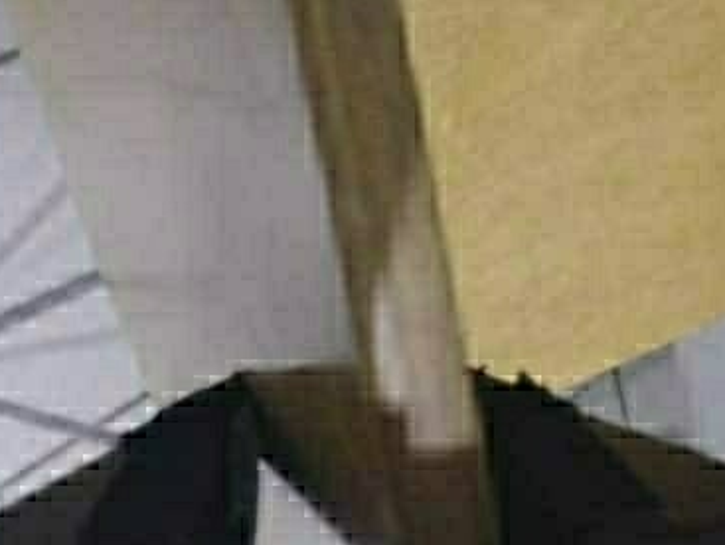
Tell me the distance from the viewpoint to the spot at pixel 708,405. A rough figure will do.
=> Roughly 129 cm.
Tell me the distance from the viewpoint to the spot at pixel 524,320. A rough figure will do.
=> Roughly 61 cm.
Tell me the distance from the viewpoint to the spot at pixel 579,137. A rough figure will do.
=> Roughly 58 cm.
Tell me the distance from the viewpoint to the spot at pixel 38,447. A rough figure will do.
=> Roughly 95 cm.
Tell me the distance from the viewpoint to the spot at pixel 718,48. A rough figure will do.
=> Roughly 61 cm.
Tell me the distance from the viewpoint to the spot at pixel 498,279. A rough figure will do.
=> Roughly 59 cm.
